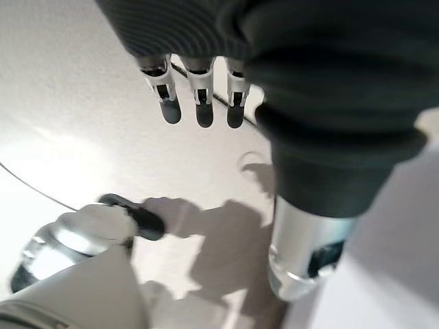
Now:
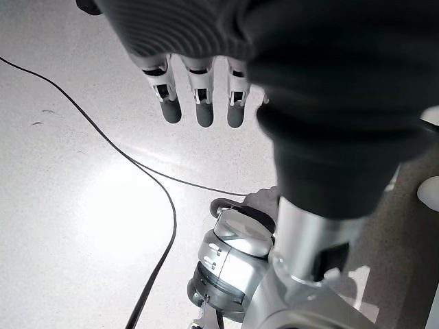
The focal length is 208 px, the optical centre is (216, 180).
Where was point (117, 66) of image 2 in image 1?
[18, 16]
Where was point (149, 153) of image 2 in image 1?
[28, 119]
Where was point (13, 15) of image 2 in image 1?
out of view
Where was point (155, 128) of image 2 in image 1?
[45, 94]
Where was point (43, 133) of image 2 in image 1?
out of view
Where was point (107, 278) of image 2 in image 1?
out of view
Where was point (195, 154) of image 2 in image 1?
[87, 135]
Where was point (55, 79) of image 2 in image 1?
out of view
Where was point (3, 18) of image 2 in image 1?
out of view
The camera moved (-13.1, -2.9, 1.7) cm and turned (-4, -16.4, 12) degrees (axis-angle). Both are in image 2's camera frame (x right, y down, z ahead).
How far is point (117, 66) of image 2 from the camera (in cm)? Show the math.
Same point in image 1: (18, 16)
Lens distortion: small
With the camera's turn undone = (18, 16) rotated by (4, 16.4, -12) degrees = (79, 62)
Disparity in x = 79 - 117 = -38 px
Pixels from centre = 79 - 216 = -137 px
Depth = (focal length × move right - pixels from centre × move ahead) / disparity = (208 × (-13.1) - (-137) × 1.7) / (-38) = (-2724.8 - (-232.9)) / (-38) = -2491.9 / (-38) = 65.6 cm
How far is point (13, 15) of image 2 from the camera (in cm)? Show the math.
Same point in image 1: out of view, so can't triangulate
Estimated depth ≈ 68.7 cm
